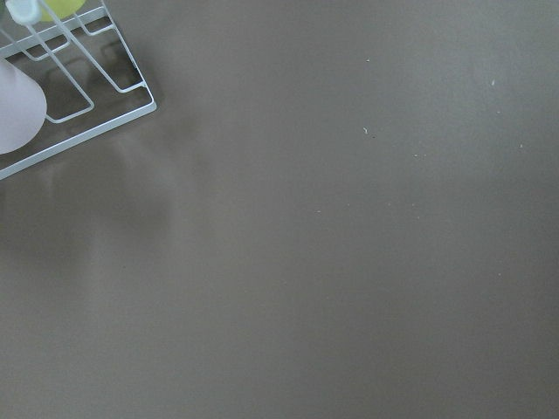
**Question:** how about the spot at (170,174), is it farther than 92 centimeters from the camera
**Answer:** no

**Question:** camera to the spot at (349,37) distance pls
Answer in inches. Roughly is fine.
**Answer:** 18 inches

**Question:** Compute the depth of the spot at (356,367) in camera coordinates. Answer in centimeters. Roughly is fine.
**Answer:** 39 centimeters

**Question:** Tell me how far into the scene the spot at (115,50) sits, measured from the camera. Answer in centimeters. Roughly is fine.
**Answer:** 45 centimeters

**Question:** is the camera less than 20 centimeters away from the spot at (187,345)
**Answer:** no

